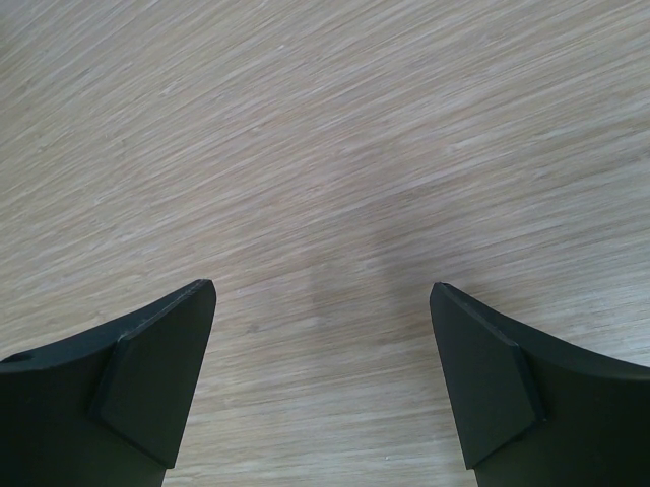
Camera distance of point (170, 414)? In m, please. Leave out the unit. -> 0.110
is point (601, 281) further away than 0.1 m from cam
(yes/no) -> yes
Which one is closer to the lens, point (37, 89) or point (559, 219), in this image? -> point (559, 219)
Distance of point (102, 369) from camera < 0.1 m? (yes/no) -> yes
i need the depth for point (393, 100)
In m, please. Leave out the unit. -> 0.219
